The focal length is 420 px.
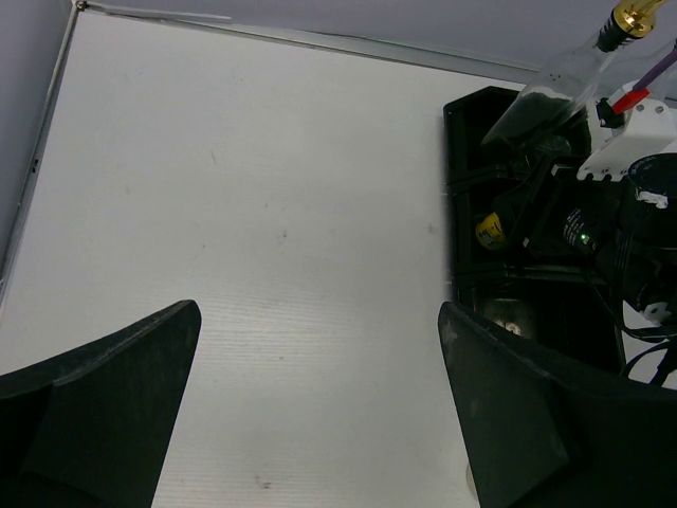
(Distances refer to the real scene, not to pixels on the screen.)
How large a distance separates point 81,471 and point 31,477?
0.013 meters

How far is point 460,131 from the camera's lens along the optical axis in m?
0.537

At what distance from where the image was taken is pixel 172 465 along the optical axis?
1.364 ft

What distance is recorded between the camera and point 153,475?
11.3 centimetres

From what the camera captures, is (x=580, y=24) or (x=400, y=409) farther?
(x=580, y=24)

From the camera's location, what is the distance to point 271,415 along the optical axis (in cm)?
44.5

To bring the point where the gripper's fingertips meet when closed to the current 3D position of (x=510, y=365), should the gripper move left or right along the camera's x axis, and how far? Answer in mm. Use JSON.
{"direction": "right", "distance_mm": 44}

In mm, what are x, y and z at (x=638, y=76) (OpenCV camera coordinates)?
(297, -179, 399)

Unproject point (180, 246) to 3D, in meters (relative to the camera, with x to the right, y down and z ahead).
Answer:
(-0.178, -0.017, 0.478)

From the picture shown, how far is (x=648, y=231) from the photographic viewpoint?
11.16 inches

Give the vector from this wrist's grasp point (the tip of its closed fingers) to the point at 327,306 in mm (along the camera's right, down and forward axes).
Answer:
(-2, 37, 339)

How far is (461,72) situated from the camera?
0.626 m

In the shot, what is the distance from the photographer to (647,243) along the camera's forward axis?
289mm

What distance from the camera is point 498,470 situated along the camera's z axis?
3.79 inches

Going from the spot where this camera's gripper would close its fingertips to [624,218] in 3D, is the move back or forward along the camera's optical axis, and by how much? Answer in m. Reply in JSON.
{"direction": "forward", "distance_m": 0.144}

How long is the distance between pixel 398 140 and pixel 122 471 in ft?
1.763

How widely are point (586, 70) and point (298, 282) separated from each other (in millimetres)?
360

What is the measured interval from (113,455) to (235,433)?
372 millimetres

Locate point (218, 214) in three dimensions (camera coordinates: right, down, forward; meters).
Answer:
(-0.139, -0.055, 0.496)

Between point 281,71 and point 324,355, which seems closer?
point 324,355

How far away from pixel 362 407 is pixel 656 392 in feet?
1.390

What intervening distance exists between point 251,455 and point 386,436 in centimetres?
14.8

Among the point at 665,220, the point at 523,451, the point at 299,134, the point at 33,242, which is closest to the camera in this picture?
the point at 523,451

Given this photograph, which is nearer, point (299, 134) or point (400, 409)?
point (400, 409)

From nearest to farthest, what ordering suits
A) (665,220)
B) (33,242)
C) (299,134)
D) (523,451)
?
(523,451) → (665,220) → (33,242) → (299,134)

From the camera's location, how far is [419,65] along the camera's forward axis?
61.6 cm

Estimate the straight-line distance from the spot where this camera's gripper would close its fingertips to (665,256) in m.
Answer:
0.273
